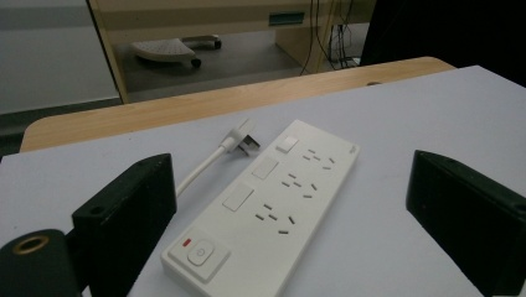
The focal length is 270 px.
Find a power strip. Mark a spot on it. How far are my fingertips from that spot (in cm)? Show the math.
Where the fingertips would meet: at (286, 166), depth ≈ 11.4 cm
Power strip: at (232, 256), depth ≈ 19.8 cm
Forward = object depth − fingertip depth = 19.8 − 11.4 = 8.4 cm
Right of the fingertips ≈ -3.2 cm
Down from the fingertips ≈ 7.3 cm
Total distance = √(forward² + right² + down²) = √(8.4² + (-3.2)² + 7.3²) = 11.6 cm
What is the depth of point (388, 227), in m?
0.257
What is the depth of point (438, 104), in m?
0.435
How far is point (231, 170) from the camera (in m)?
0.296
